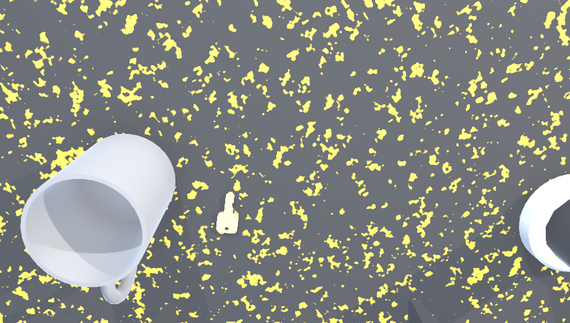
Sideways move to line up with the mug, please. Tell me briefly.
Best guess: 16.2 cm left.
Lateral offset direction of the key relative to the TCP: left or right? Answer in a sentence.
I'd say left.
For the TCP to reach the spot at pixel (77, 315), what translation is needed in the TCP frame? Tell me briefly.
19.9 cm left, 18.7 cm down and 27.0 cm forward, gripper frame.
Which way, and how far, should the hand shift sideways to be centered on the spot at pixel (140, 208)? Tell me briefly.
Best guess: 9.7 cm left.
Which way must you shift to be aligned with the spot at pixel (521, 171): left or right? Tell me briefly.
The spot at pixel (521, 171)? right.
